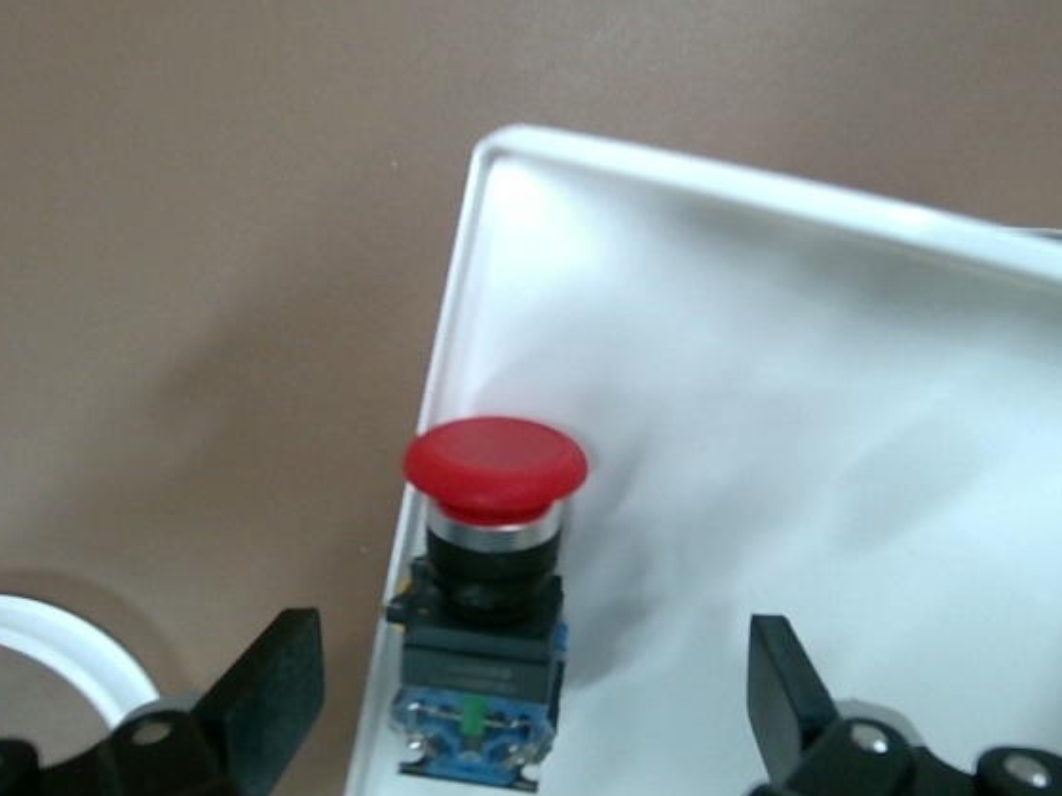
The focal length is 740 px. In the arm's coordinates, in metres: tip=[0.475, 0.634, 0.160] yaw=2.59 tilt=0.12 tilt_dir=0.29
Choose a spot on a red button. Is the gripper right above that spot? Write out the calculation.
Red button: at (483, 614)
Going straight down, the gripper lands at: (554, 579)
Gap right in the picture ≈ -0.016 m
Gap up in the picture ≈ -0.004 m
Picture right, in the arm's axes = (cos(yaw), sin(yaw)) = (cos(2.59), sin(2.59)) = (-0.852, 0.524)
Picture up, in the arm's axes = (-sin(yaw), cos(yaw)) = (-0.524, -0.852)
Move = gap right * picture right + gap up * picture up = -0.016 * (-0.852, 0.524) + (-0.004) * (-0.524, -0.852) = (0.016, -0.005) m
New position = tip + move = (0.475, 0.634) + (0.016, -0.005) = (0.491, 0.629) m
Length of the move = sqrt(0.016^2 + (-0.005)^2) = 0.017 m
Lined up (within 0.02 m)? 0.017 < 0.02, so yes
